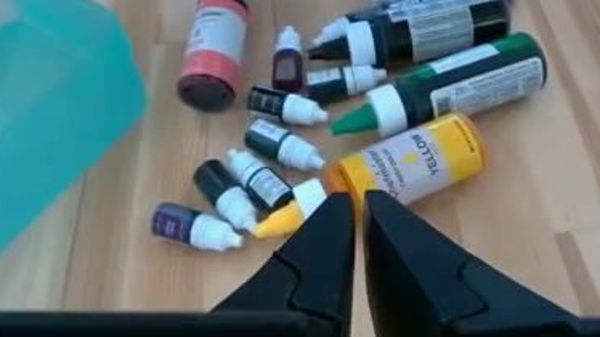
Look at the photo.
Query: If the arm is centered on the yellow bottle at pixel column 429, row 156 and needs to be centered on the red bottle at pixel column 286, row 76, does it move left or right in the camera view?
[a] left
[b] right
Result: [a] left
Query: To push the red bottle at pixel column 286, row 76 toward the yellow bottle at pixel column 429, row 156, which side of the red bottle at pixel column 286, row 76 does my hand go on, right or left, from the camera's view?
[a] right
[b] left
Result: [b] left
